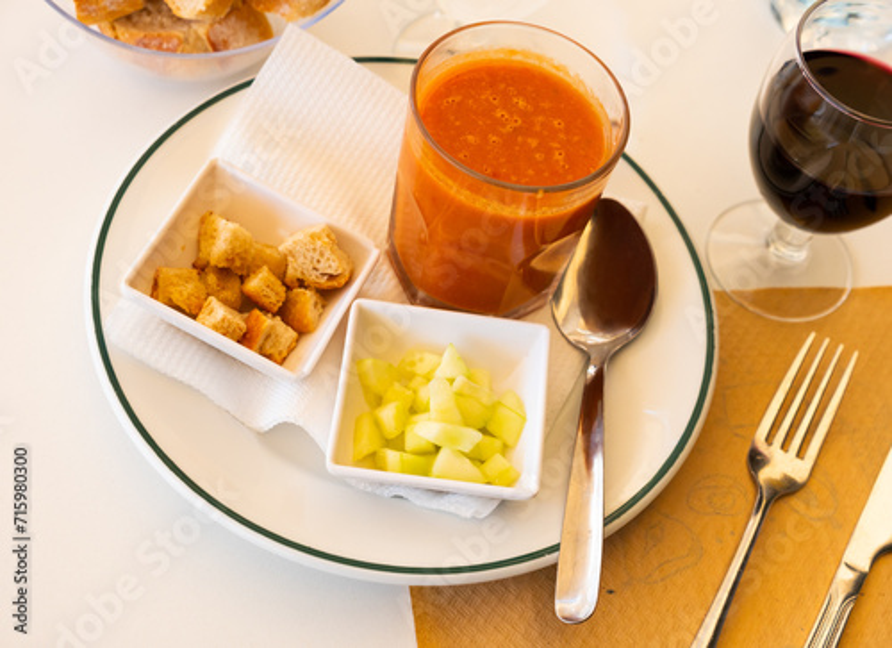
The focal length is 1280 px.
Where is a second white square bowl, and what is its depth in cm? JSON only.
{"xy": [477, 350], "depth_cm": 52.0}
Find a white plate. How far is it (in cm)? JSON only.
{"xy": [377, 525], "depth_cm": 48.1}
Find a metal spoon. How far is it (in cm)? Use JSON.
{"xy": [598, 331], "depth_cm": 53.7}
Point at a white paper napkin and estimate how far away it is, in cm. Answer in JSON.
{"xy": [345, 184], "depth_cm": 55.4}
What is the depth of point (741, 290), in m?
0.578
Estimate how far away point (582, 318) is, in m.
0.541
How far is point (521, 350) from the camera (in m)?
0.518
